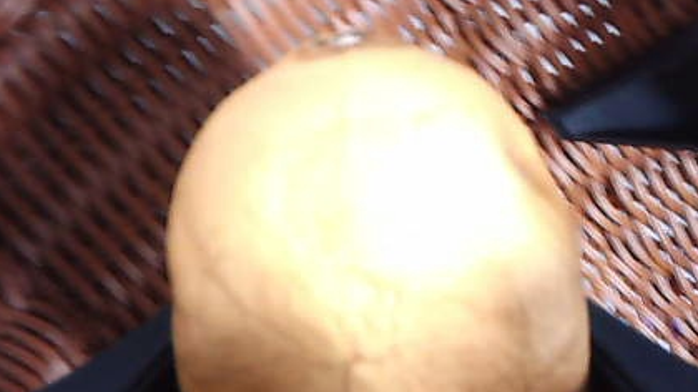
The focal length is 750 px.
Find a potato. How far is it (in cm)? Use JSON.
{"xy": [376, 296], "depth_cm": 8.8}
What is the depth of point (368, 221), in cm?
9.0
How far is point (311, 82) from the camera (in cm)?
10.1
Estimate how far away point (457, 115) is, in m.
0.098
